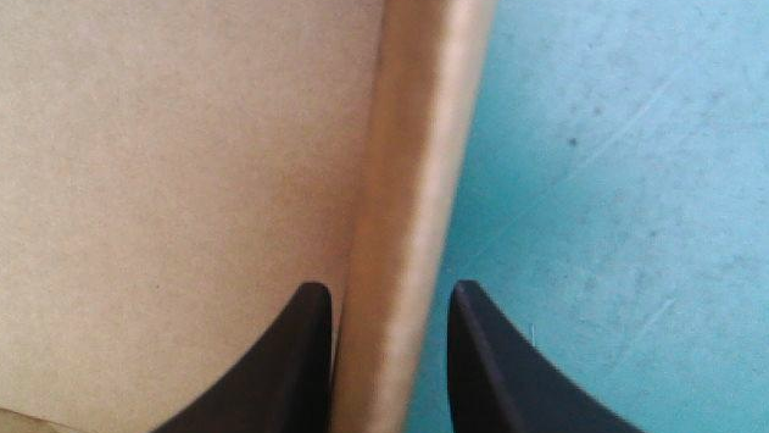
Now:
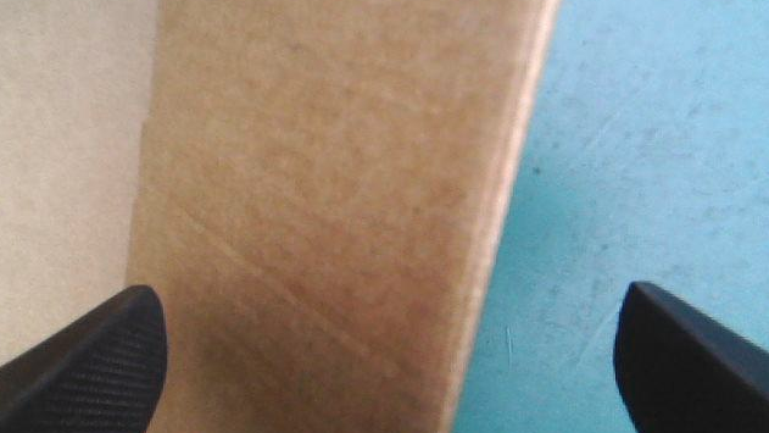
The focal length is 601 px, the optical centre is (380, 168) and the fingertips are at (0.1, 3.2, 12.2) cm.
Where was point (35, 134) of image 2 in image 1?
out of view
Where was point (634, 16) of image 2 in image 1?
out of view
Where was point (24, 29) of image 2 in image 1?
out of view
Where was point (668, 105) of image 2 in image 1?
[740, 62]
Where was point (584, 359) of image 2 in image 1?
[623, 363]
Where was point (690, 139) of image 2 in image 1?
[766, 104]
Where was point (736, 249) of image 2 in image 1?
out of view
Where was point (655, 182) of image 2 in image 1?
[719, 156]
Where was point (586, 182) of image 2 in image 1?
[633, 156]
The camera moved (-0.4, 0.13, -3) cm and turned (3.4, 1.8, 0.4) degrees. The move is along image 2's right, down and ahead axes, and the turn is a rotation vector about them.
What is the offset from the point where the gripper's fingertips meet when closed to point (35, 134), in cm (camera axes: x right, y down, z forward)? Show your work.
In image 1: out of view, so can't triangulate
Depth by eye ≈ 19.6 cm
Right of the camera ≈ -11.1 cm
Down from the camera ≈ -1.1 cm
From the fingertips = (right, down, depth) − fingertips = (-11.1, -1.1, 19.6) − (0.1, 3.2, 12.2) = (-11.2, -4.3, 7.4) cm
Between the fingers? no
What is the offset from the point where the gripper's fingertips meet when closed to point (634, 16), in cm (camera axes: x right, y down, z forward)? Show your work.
In image 1: out of view, so can't triangulate
Depth by eye ≈ 17.5 cm
Right of the camera = (x − centre x) × depth ÷ focal length = (634 − 380) × 17.5 ÷ 601 = 7.4 cm
Down from the camera = (y − centre y) × depth ÷ focal length = (16 − 168) × 17.5 ÷ 601 = -4.4 cm
From the fingertips = (right, down, depth) − fingertips = (7.4, -4.4, 17.5) − (0.1, 3.2, 12.2) = (7.3, -7.6, 5.3) cm
Between the fingers? no
